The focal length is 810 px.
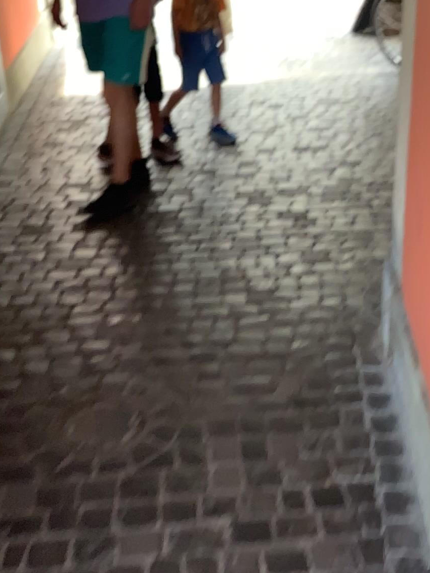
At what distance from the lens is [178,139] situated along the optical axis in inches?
184

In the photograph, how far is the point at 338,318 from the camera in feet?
9.28

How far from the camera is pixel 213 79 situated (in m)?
4.50

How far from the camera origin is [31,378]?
2563 millimetres

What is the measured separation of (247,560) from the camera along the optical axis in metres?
1.89

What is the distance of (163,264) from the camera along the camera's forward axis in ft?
10.7

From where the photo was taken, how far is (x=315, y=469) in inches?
84.5

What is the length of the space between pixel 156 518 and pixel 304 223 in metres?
1.82

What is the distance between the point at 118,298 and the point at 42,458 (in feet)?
2.93

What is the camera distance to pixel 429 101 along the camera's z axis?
1.78 m

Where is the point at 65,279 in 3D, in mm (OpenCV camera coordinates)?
(-570, -27, 3159)

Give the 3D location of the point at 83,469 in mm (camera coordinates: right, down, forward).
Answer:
(-337, 472, 2180)

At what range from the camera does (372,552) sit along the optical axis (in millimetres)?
1895

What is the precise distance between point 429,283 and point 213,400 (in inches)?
33.3

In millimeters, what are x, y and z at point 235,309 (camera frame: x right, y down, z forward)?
(74, 84, 2906)
